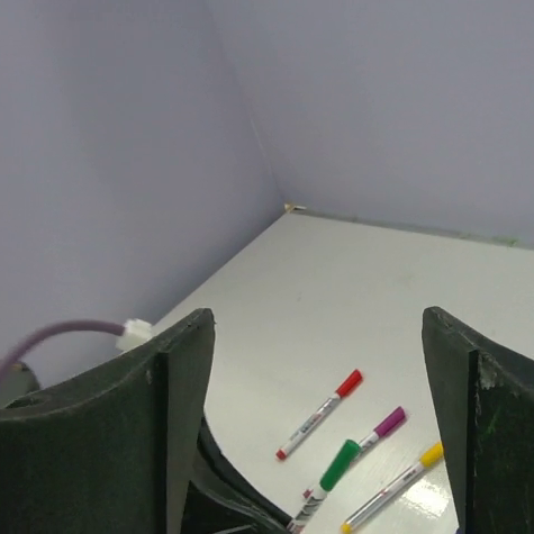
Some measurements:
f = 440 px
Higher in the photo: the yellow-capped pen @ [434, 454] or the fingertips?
the fingertips
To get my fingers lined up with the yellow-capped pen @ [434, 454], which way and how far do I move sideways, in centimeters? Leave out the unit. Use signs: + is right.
11.6
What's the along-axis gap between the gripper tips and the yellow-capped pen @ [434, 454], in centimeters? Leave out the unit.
5.2
